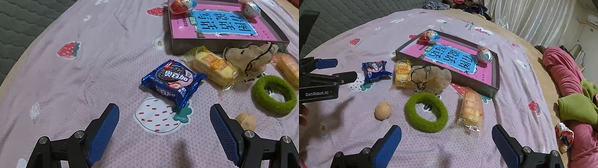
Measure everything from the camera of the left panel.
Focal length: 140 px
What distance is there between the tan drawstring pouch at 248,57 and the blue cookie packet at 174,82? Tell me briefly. It's about 115 mm.
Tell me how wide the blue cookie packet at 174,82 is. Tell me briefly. I'd say 67 mm.
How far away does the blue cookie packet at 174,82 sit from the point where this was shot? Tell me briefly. Its depth is about 185 mm.
